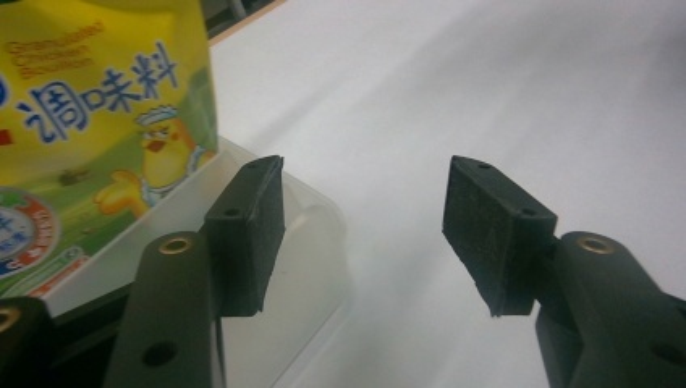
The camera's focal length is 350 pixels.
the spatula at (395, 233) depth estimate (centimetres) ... not in the image
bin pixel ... (314, 243)
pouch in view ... true
